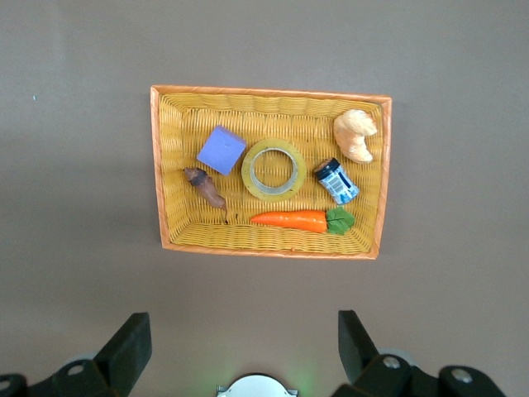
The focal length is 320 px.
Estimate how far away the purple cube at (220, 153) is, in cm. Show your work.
Real size ≈ 6.8 cm
Edges: (212, 167), (233, 132)
Apparent size = √((233 - 212)² + (167 - 132)²) = 41 px
Distance from the camera = focal length · real size / apparent size = 320 · 6.8 / 41 = 53.1 cm
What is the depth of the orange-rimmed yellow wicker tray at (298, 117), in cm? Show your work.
Real size ≈ 39.8 cm
Edges: (154, 168), (387, 178)
Apparent size = √((387 - 154)² + (178 - 168)²) = 233 px
Distance from the camera = focal length · real size / apparent size = 320 · 39.8 / 233 = 54.7 cm
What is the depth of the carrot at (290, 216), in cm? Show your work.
Real size ≈ 12.0 cm
Edges: (264, 213), (327, 222)
Apparent size = √((327 - 264)² + (222 - 213)²) = 64 px
Distance from the camera = focal length · real size / apparent size = 320 · 12.0 / 64 = 60.0 cm
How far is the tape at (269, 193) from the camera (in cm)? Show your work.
Real size ≈ 11.4 cm
Edges: (259, 198), (287, 142)
Apparent size = √((287 - 259)² + (198 - 142)²) = 63 px
Distance from the camera = focal length · real size / apparent size = 320 · 11.4 / 63 = 57.9 cm
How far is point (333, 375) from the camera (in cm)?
70.3
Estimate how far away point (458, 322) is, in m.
0.672
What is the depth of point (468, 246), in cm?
63.2
